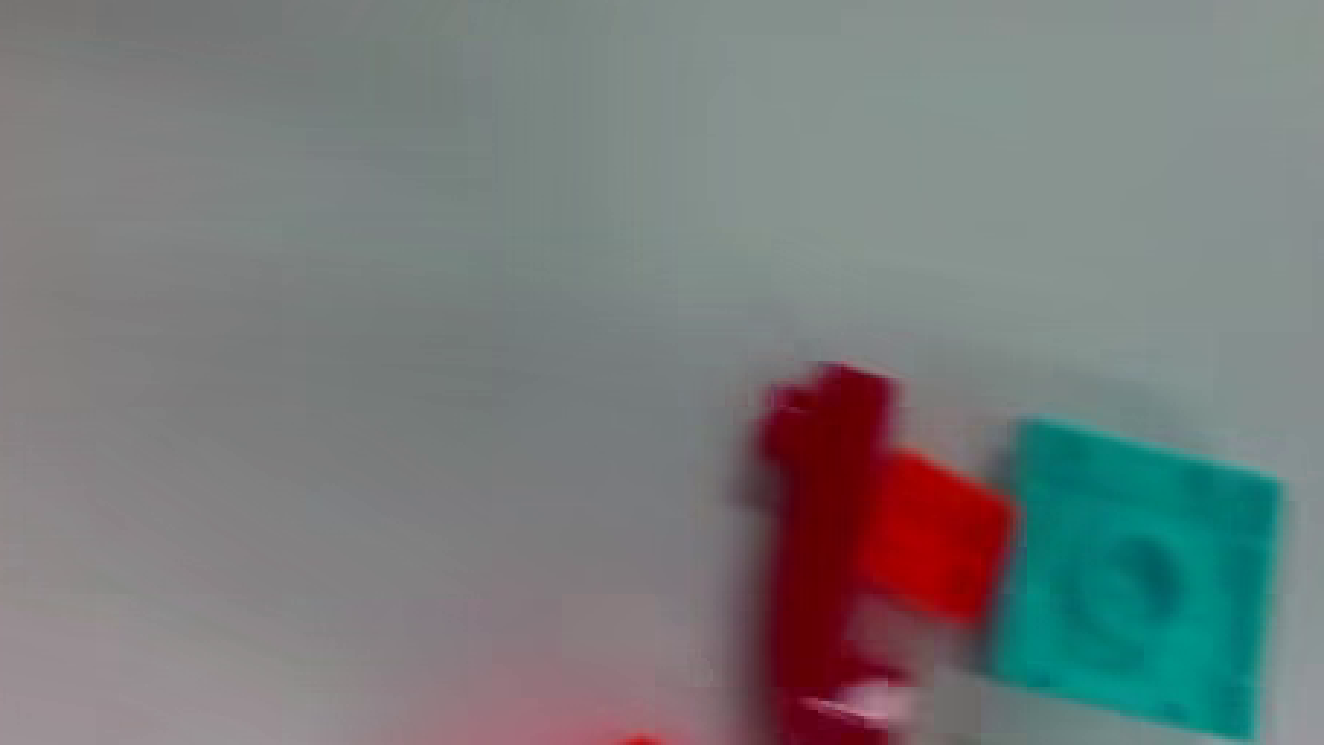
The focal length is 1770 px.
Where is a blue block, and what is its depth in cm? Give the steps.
Pixel: (1136, 583)
Opposite edges: (1016, 554), (1270, 605)
Size in the image = √((1270 − 1016)² + (605 − 554)²) = 259 px
Real size ≈ 3.1 cm
Depth = focal length × real size / size in the image = 1770 × 3.1 / 259 = 21.2 cm
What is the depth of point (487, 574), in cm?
21.6
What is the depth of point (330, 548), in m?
0.215
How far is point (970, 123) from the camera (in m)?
0.231
